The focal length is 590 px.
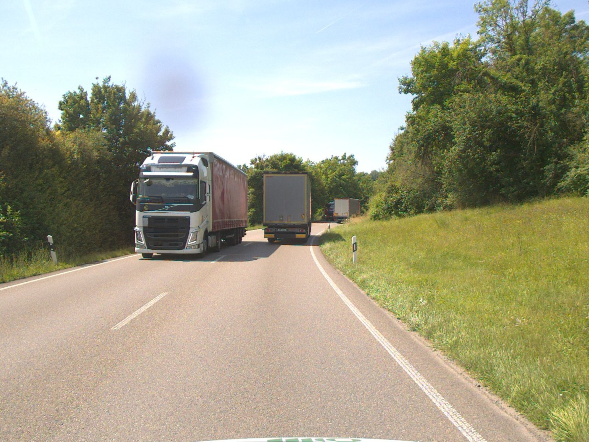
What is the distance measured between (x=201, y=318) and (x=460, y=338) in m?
4.01

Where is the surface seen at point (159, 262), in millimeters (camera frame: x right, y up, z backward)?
(-4641, -1358, -20286)

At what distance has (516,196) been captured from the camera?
133ft

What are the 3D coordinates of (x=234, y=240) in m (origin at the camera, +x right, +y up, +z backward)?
(-3.35, -1.04, -32.96)

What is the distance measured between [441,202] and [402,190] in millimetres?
5803

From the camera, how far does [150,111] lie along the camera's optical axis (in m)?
33.9

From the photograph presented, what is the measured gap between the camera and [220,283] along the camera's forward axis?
46.2ft

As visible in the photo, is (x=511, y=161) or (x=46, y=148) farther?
(x=511, y=161)

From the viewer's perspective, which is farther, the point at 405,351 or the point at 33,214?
the point at 33,214

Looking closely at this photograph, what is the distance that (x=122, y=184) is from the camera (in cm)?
3191

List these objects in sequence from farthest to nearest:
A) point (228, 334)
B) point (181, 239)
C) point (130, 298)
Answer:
point (181, 239), point (130, 298), point (228, 334)

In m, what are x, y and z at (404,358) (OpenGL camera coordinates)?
(1.22, -1.46, -6.64)

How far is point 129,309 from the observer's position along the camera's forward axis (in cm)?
997

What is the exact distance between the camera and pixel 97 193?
27999 millimetres

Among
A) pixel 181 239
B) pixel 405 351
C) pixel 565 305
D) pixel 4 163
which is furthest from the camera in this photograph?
pixel 181 239

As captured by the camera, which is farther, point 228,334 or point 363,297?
point 363,297

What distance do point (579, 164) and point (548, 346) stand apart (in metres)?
29.3

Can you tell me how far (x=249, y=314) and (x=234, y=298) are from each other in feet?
6.05

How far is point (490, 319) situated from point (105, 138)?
26691mm

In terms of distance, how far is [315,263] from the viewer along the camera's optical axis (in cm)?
2025

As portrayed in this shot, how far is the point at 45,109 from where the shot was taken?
83.9ft

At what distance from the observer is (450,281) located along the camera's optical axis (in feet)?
42.6

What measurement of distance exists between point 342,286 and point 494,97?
25.2 meters
